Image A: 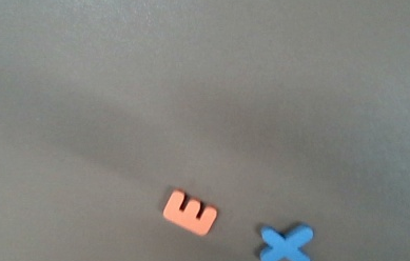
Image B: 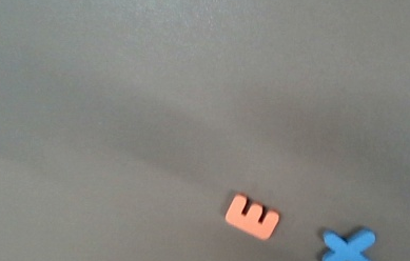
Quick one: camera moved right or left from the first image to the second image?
left
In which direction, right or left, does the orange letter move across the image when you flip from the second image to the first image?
left
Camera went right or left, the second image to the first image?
right
